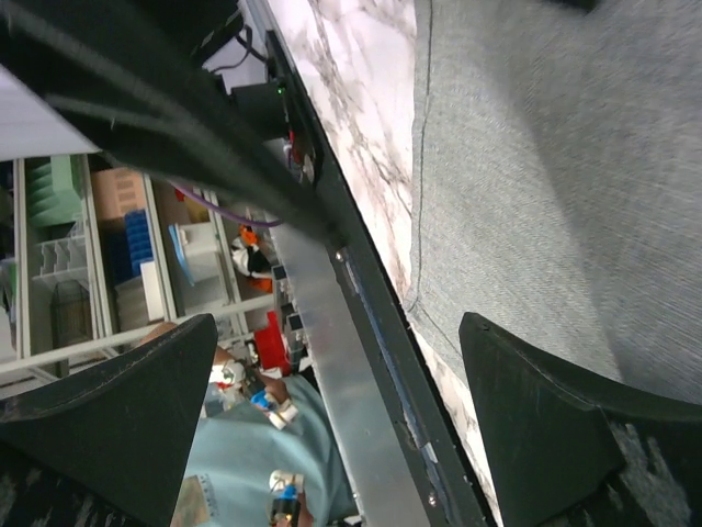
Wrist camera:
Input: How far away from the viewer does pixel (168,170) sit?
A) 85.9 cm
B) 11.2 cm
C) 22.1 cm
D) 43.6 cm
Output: B) 11.2 cm
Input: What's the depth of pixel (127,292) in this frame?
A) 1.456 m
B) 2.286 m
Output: B) 2.286 m
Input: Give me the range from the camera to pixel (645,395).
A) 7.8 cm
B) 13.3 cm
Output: A) 7.8 cm
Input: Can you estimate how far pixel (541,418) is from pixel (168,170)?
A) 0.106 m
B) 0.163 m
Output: A) 0.106 m
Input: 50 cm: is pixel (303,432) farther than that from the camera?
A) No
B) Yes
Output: B) Yes
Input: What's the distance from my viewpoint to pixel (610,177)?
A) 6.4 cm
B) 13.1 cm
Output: B) 13.1 cm
